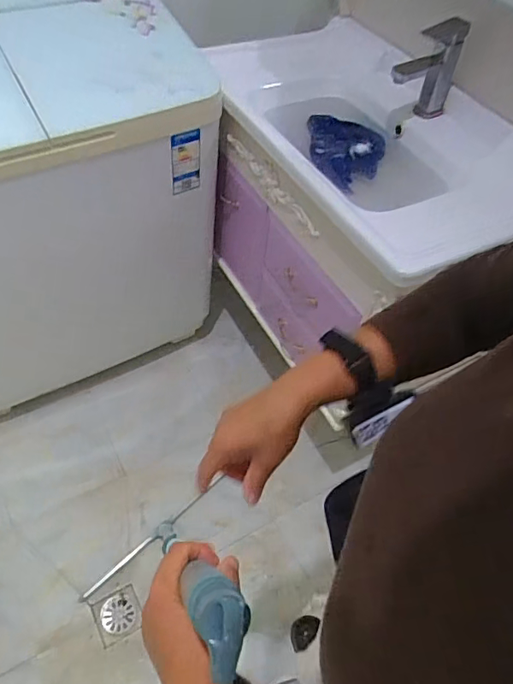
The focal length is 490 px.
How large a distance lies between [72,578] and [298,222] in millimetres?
986

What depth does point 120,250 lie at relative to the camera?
3.694ft

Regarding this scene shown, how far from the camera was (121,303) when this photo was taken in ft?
4.21

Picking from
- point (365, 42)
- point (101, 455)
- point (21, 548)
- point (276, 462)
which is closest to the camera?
point (276, 462)

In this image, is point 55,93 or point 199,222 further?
point 199,222

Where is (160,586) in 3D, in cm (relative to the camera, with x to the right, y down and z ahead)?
(-7.3, 18.5, 37.2)

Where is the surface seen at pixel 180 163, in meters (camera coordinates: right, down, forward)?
(-0.152, -0.357, 0.985)

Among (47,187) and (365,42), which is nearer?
(47,187)

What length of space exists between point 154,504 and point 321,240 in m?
0.85

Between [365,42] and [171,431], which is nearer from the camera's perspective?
[365,42]

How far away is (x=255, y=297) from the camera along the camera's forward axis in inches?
51.09

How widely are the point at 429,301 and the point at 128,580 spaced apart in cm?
107.5

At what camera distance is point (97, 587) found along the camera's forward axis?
117.3cm

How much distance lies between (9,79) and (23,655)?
1188mm

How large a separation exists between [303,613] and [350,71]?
4.087 ft

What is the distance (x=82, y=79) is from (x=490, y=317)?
884 mm

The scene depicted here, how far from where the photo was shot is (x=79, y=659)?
3.551 feet

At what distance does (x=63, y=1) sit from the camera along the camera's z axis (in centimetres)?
94.3

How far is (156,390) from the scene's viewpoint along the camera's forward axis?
1508mm

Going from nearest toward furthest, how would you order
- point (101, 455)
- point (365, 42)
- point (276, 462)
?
point (276, 462) → point (365, 42) → point (101, 455)

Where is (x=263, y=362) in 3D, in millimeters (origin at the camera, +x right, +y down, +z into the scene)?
(24, 66, 1626)

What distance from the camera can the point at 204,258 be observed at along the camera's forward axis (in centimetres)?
130.1

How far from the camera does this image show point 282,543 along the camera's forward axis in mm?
1254
